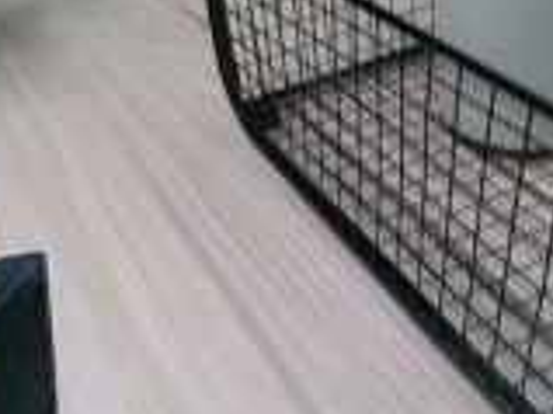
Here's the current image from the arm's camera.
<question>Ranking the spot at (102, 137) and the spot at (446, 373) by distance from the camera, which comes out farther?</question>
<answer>spot at (102, 137)</answer>
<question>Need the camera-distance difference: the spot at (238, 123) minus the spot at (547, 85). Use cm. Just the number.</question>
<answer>8.0</answer>
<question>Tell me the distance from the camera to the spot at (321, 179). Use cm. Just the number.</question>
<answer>33.2</answer>
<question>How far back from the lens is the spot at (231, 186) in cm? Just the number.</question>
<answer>33.4</answer>
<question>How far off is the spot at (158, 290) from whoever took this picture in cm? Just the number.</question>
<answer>28.5</answer>
